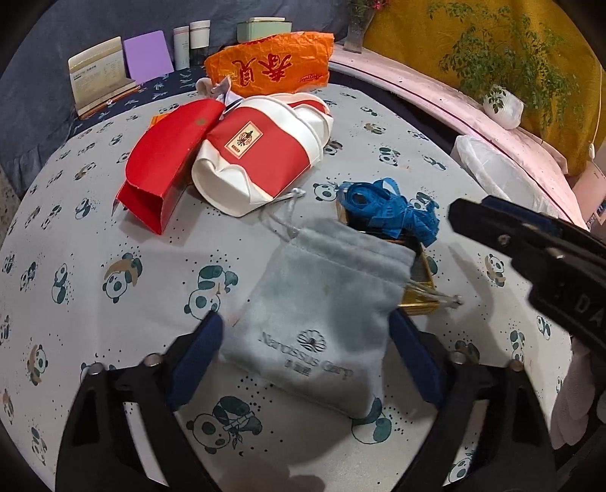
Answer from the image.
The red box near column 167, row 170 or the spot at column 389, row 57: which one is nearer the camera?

red box near column 167, row 170

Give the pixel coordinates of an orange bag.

column 271, row 63

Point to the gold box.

column 421, row 278

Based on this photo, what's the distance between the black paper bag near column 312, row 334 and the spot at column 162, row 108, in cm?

No black paper bag in view.

